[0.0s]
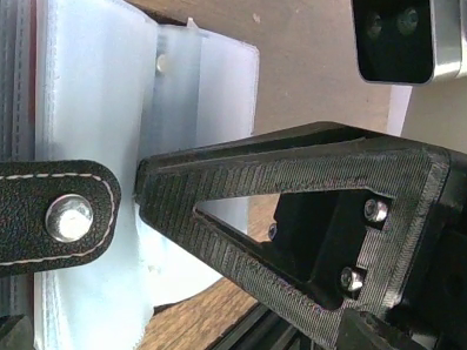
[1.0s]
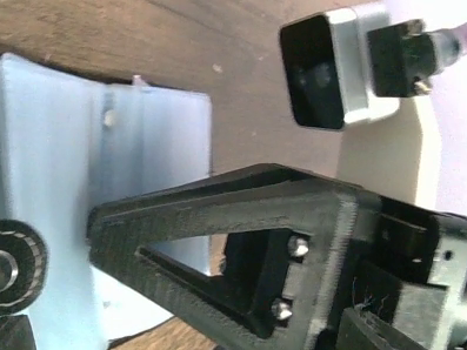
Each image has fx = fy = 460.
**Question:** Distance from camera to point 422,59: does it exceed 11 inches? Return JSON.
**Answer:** {"result": false}

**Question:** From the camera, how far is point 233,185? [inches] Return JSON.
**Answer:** {"result_in": 6.8}

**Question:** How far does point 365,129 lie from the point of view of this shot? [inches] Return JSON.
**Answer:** {"result_in": 7.2}

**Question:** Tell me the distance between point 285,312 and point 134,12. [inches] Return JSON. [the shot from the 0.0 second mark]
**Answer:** {"result_in": 3.6}

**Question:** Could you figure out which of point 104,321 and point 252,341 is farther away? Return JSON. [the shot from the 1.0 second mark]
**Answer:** {"result": "point 104,321"}

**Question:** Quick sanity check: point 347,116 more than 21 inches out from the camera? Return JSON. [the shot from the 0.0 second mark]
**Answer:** {"result": false}

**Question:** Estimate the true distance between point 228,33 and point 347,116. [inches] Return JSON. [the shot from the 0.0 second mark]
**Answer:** {"result_in": 9.9}

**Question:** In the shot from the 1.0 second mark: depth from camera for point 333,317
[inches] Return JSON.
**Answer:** {"result_in": 5.6}

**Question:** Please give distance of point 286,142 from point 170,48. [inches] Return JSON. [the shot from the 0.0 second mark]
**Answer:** {"result_in": 1.9}

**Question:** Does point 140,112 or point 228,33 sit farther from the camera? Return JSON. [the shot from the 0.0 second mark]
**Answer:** {"result": "point 228,33"}

